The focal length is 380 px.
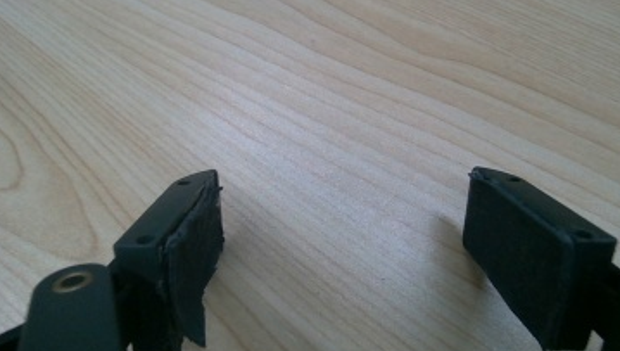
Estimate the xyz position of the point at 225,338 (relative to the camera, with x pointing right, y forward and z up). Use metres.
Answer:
(-0.022, 0.098, -0.042)

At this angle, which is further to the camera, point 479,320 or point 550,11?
point 550,11

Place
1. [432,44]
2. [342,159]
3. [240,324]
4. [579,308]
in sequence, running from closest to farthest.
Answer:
[579,308], [240,324], [342,159], [432,44]

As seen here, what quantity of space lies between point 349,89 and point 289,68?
0.96 inches

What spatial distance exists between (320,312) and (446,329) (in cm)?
3.3

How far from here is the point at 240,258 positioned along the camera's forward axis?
0.352 feet

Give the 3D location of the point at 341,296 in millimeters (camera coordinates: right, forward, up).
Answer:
(8, 102, -33)

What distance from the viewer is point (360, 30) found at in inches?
5.87

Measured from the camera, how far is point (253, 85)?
0.136 m

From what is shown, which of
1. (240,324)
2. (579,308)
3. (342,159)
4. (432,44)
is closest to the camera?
(579,308)

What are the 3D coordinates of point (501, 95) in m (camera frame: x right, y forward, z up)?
(0.069, 0.133, 0.028)

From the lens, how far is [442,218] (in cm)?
11.2

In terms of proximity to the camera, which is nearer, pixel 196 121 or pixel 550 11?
pixel 196 121

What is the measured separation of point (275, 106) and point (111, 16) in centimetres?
8.6

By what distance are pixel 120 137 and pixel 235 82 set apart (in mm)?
44

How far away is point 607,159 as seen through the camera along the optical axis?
4.74 inches

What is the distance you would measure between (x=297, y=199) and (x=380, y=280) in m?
0.034

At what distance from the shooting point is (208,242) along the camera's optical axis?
0.082 metres

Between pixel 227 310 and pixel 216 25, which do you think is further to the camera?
pixel 216 25

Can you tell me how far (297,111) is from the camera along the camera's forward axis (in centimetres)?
13.1

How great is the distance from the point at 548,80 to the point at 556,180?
4.2 centimetres

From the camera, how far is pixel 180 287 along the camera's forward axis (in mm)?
66

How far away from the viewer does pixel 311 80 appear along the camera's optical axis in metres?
0.137
